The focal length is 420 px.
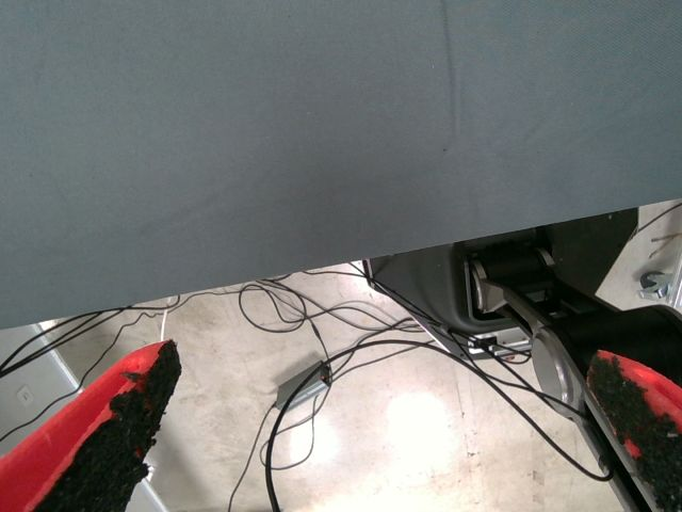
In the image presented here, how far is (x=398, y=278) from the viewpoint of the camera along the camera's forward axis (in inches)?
38.89

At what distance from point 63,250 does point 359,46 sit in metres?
0.24

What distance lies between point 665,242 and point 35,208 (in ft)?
5.35

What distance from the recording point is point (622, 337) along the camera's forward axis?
558mm

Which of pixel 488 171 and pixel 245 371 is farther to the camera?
pixel 245 371

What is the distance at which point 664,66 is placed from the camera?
9.98 inches

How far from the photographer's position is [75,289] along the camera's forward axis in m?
0.31

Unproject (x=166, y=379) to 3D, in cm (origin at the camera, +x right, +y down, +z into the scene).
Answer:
(-3.8, 2.5, 8.7)

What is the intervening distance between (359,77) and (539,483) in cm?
221.9

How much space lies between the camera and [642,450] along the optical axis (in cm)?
7.9

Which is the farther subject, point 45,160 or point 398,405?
point 398,405

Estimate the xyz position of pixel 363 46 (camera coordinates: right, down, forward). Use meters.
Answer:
(0.009, -0.125, 0.241)

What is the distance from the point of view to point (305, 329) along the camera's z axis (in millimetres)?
1467

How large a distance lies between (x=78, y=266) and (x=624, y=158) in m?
0.39

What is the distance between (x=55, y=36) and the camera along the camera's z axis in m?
0.23

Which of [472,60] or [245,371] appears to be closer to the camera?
[472,60]

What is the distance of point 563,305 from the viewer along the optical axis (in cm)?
81.1
